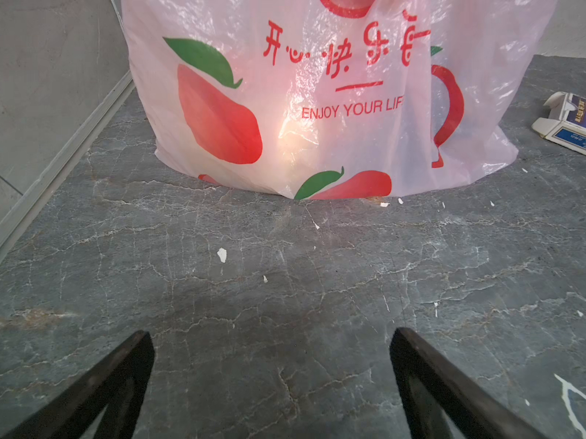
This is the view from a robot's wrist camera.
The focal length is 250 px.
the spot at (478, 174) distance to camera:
21.6 cm.
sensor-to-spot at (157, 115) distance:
14.7 cm.
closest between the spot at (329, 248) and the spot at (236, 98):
The spot at (236, 98).
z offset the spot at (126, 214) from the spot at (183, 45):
6.9 cm.
